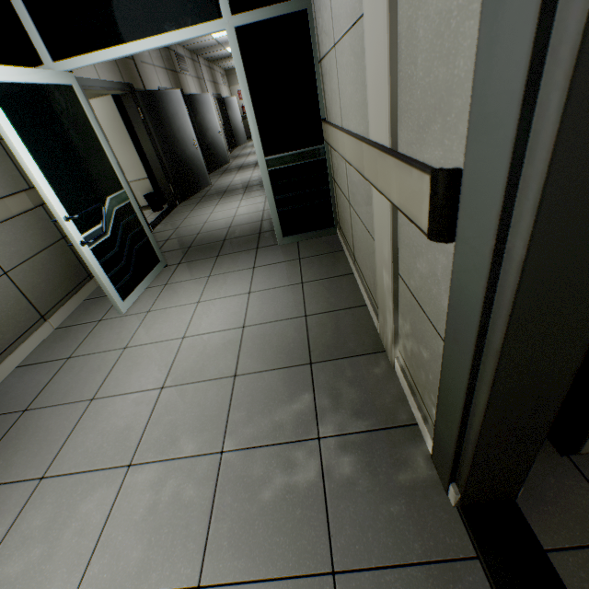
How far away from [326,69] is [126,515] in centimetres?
306

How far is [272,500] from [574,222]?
140 cm

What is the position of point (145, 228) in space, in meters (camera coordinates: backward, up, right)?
(-3.38, 0.76, -1.71)

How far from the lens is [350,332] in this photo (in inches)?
80.4

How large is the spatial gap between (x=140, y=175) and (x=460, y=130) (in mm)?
6909

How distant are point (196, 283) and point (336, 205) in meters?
1.73

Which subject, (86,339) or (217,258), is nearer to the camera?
(86,339)

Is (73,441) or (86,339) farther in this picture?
(86,339)

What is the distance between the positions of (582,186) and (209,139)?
10.1 meters

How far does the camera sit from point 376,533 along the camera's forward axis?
3.65 feet

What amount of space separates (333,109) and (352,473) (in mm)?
2418

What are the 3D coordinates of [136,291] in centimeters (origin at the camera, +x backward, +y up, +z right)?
(-309, 3, -165)

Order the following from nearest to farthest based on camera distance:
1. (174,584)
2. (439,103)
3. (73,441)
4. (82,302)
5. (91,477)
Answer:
(439,103) < (174,584) < (91,477) < (73,441) < (82,302)

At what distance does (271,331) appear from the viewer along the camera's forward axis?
2.22 metres

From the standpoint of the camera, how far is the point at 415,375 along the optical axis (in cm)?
139

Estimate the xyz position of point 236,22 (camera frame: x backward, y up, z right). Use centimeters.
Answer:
(-244, 225, -48)

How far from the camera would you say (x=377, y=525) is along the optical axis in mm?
1129

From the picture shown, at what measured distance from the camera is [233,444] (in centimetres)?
153

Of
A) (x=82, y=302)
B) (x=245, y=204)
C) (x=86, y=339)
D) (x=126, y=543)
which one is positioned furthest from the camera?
(x=245, y=204)

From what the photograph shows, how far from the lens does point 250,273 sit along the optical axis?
10.1 feet

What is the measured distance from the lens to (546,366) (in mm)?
697

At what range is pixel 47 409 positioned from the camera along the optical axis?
78.6 inches

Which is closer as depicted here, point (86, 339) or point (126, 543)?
point (126, 543)
